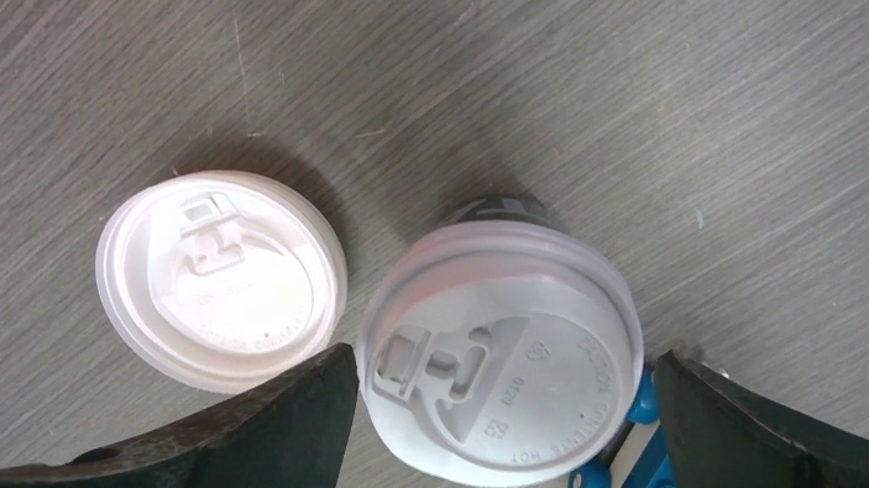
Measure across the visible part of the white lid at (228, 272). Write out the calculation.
Actual size ≈ 9.6 cm
Edges: (118, 332), (325, 220)
Size in the image = √((325 − 118)² + (332 − 220)²) = 235 px
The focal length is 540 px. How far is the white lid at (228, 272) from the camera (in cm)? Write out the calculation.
Depth = focal length × actual size / size in the image = 540 × 9.6 / 235 = 22.1 cm
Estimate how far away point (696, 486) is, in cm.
11.4
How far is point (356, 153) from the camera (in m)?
0.228
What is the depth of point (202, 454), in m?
0.076
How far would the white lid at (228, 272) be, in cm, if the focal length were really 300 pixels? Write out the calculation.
Depth = focal length × actual size / size in the image = 300 × 9.6 / 235 = 12.3 cm
